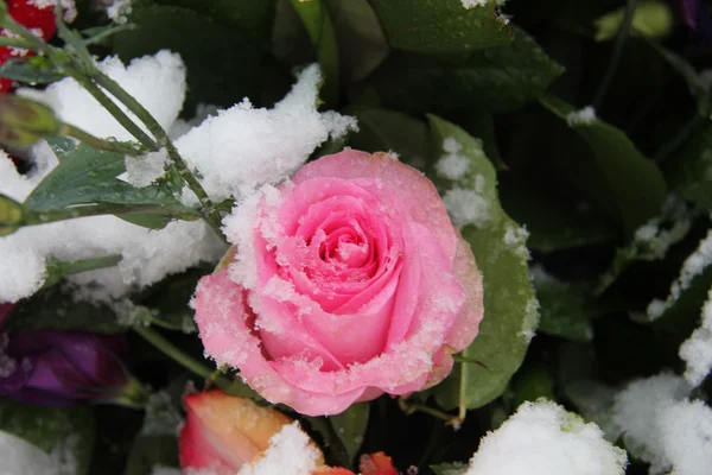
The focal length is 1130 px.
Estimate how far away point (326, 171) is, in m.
0.272
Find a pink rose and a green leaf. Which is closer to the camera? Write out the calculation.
Pink rose: pixel (342, 287), depth ≈ 25.6 cm
Green leaf: pixel (497, 286), depth ≈ 29.7 cm
Compare the depths: 25.6 < 29.7
Closer to the camera: pink rose
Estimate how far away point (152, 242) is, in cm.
29.8
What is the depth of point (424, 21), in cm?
29.5
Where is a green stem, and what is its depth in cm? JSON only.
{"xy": [105, 210], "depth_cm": 23.4}
